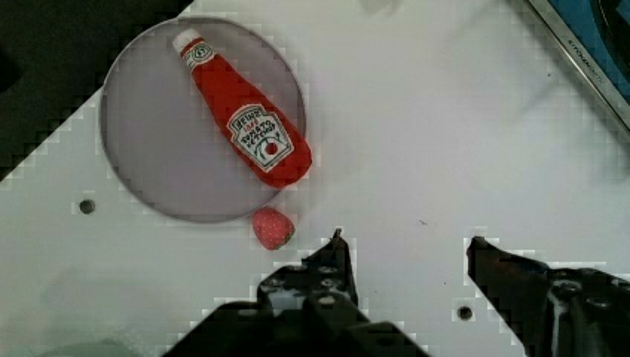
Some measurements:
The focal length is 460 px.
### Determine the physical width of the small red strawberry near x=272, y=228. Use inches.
1.9 in

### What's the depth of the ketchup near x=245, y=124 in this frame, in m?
0.488 m

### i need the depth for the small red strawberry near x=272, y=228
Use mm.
517 mm

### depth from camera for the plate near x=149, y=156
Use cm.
54.4 cm

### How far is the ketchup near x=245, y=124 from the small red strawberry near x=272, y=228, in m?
0.121 m

